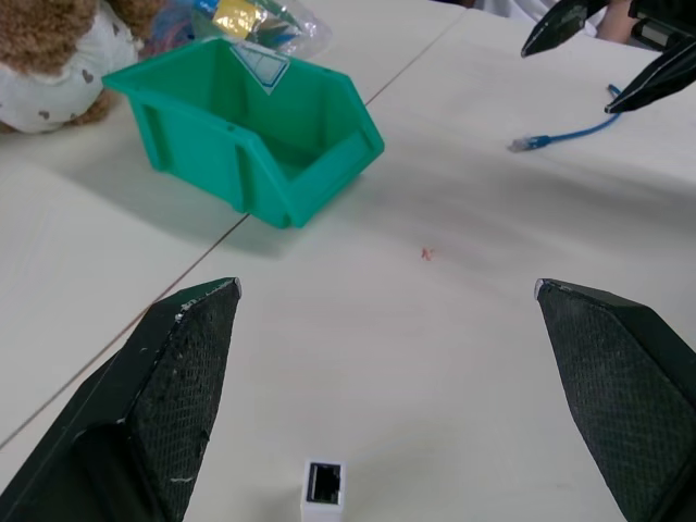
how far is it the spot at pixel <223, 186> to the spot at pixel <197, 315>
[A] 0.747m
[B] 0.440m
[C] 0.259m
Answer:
C
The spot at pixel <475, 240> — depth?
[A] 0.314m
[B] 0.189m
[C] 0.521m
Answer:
A
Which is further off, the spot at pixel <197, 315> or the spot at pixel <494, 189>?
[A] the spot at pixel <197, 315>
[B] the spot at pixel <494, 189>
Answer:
B
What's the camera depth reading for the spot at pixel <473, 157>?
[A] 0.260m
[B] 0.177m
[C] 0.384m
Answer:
C
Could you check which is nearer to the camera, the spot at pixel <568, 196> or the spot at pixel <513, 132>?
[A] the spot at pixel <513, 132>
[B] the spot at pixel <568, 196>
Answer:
B
